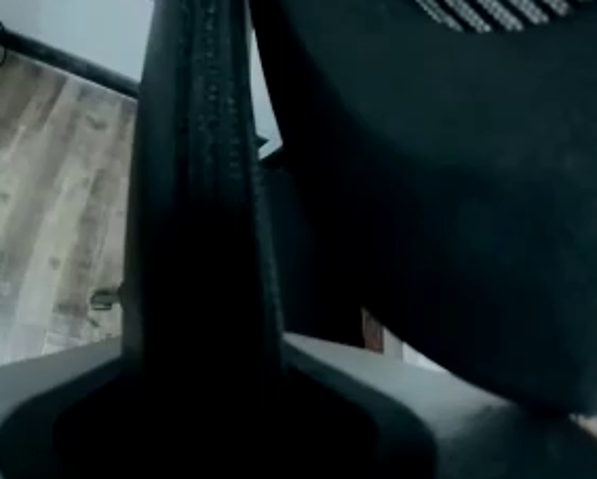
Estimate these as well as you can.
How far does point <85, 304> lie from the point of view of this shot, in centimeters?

85.1 cm

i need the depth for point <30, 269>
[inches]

29.7 in

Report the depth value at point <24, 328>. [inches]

28.2 in

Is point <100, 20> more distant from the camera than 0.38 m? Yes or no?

yes

